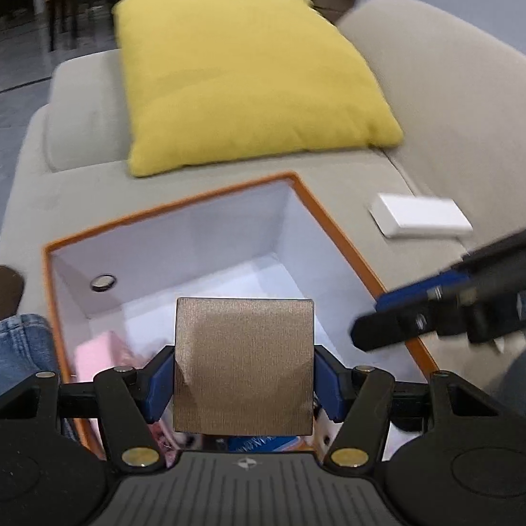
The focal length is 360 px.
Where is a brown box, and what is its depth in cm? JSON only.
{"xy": [244, 365], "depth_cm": 13.1}
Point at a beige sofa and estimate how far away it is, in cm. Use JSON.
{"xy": [458, 107], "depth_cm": 42.2}
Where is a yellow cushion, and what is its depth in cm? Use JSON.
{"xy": [244, 79], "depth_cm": 43.9}
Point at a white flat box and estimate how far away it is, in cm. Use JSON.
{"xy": [418, 216], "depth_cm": 41.6}
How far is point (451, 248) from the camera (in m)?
0.431
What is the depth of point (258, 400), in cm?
12.9
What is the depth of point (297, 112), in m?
0.461
